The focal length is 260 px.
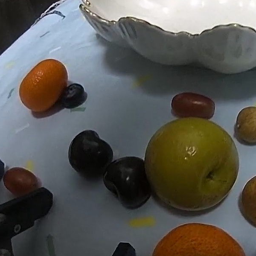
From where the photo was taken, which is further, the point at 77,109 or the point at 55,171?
the point at 77,109

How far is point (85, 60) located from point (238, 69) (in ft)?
0.514

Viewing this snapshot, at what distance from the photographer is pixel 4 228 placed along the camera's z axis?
4.52 inches

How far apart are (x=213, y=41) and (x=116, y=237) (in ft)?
0.410

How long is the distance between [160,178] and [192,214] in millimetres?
33

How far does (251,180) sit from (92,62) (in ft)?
0.631

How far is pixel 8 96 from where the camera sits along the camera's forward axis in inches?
10.35

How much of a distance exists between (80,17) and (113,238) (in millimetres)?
306

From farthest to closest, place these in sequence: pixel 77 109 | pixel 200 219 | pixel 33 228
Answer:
pixel 77 109
pixel 33 228
pixel 200 219

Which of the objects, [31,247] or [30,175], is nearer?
[31,247]

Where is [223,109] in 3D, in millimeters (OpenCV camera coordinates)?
(68, -14, 179)

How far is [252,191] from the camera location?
0.381 ft

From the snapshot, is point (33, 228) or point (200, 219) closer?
point (200, 219)

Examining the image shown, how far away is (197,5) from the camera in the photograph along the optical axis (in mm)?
289

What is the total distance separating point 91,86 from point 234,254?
0.608 ft

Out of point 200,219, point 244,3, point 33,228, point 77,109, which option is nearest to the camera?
point 200,219

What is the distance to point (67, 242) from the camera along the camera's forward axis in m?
0.143

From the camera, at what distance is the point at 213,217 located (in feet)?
0.425

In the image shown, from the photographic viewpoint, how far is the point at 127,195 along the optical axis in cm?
13.8

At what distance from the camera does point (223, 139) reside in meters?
0.116

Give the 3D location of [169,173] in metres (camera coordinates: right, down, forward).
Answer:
(0.019, 0.021, 0.117)

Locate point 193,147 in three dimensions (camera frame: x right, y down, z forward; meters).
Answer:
(0.029, 0.009, 0.114)

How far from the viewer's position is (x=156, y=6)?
11.84 inches
